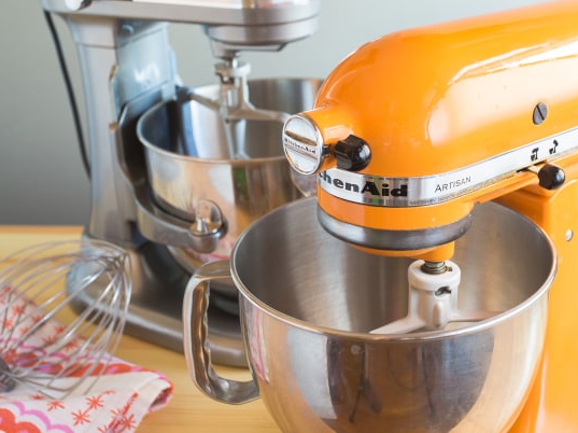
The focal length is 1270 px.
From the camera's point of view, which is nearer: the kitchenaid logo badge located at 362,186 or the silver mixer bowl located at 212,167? The kitchenaid logo badge.
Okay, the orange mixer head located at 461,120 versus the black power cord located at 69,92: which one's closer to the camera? The orange mixer head.
